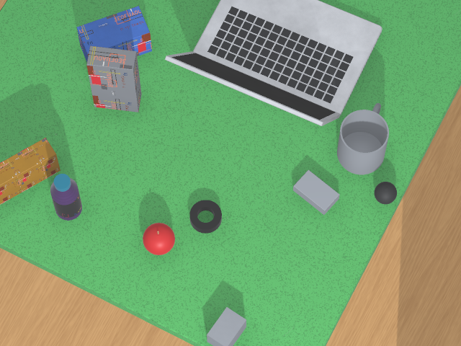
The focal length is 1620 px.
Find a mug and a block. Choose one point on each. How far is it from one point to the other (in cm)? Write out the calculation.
Mug: at (363, 140), depth: about 311.0 cm
Block: at (227, 329), depth: about 292.4 cm
Gap across the image: about 43.0 cm
Depth gap = 311.0 - 292.4 = 18.6 cm
Straight-line distance = sqrt(gap across the image^2 + depth gap^2) = sqrt(43.0^2 + 18.6^2) = 46.9 cm
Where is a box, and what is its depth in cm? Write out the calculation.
Location: (117, 32)
Opposite edges: (82, 50), (147, 27)
Apparent size = sqrt((147 - 82)^2 + (50 - 27)^2) = 69 px
True size: about 13.2 cm
Distance from the camera = focal length * true size / apparent size = 1620 * 13.2 / 69 = 309.9 cm
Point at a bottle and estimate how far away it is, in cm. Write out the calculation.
Location: (65, 197)
Opposite edges: (53, 200), (79, 193)
Apparent size = sqrt((79 - 53)^2 + (200 - 193)^2) = 27 px
True size: about 4.9 cm
Distance from the camera = focal length * true size / apparent size = 1620 * 4.9 / 27 = 294.0 cm
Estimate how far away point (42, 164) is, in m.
3.022
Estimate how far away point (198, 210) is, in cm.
303.9
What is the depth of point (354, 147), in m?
3.105
